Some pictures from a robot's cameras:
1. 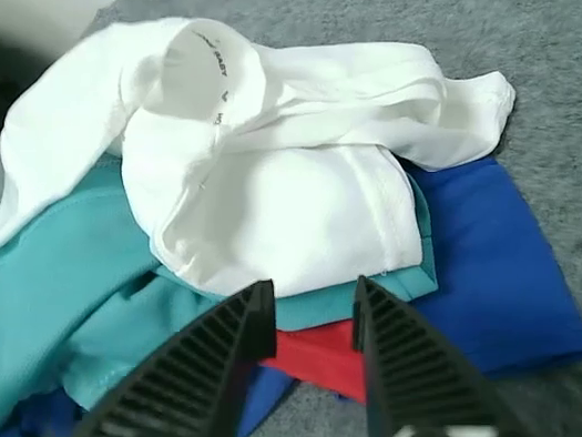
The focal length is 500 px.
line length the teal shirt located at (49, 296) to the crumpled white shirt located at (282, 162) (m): 0.106
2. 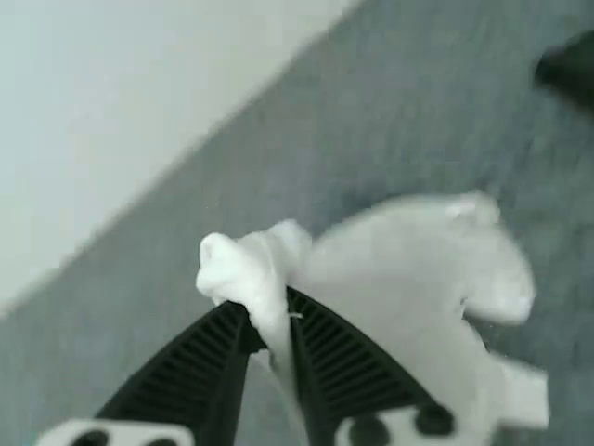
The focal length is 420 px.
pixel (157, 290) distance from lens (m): 0.376
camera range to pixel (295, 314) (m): 0.118
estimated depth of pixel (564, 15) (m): 0.377
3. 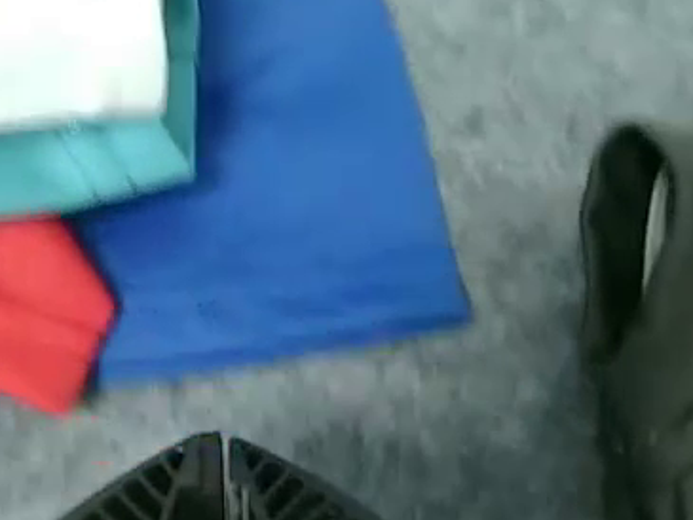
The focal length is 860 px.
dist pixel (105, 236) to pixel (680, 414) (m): 0.113
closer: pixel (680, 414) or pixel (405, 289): pixel (680, 414)
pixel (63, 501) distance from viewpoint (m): 0.158
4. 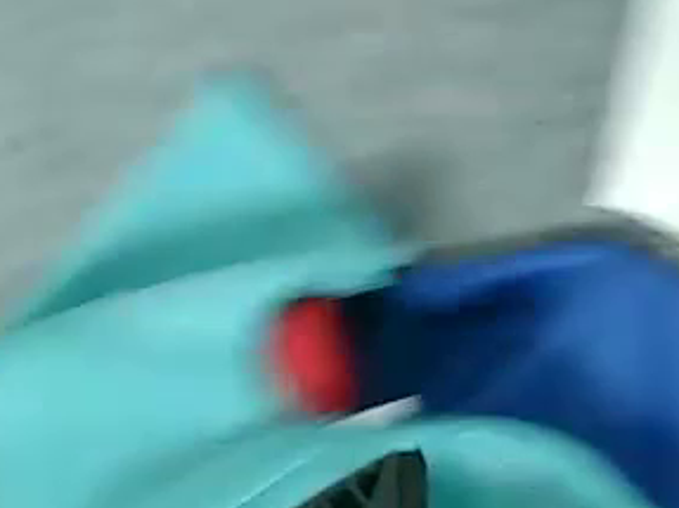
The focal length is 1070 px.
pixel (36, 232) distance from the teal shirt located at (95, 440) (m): 0.072
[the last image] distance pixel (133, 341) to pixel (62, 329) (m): 0.023
